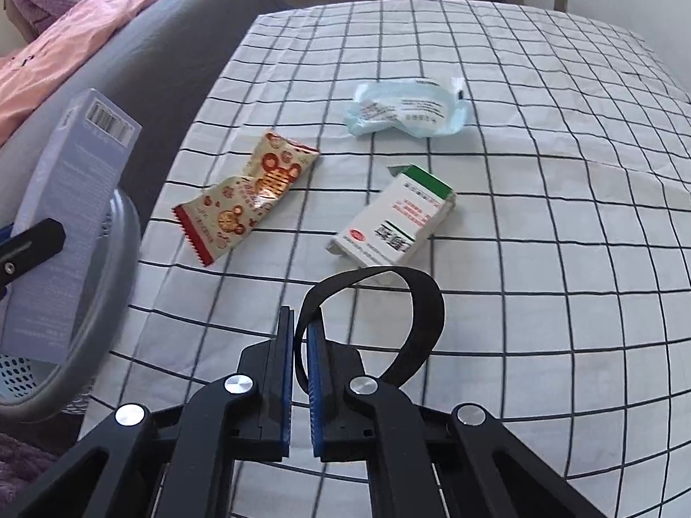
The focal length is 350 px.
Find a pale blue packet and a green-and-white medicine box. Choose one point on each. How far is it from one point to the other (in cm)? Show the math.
Pale blue packet: pixel (407, 114), depth ≈ 24.4 cm
Green-and-white medicine box: pixel (396, 219), depth ≈ 20.1 cm
Gap in the image plane ≈ 8.4 cm
Depth gap = 24.4 − 20.1 = 4.3 cm
Straight-line distance = √(gap in the image plane² + depth gap²) = √(8.4² + 4.3²) = 9.4 cm
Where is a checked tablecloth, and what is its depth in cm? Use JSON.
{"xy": [555, 190], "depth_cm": 21.2}
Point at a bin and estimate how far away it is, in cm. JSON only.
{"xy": [101, 304], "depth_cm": 22.0}
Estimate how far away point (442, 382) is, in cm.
16.8
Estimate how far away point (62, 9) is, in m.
1.231
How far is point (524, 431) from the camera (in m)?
0.137
